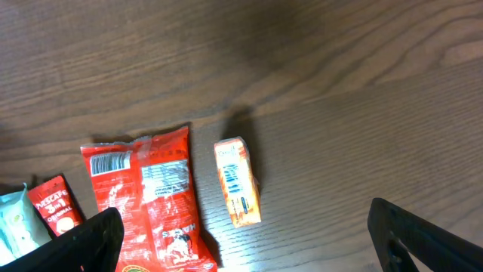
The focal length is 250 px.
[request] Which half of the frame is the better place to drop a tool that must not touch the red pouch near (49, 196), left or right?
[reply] Right
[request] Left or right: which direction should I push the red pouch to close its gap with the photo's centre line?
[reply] Right
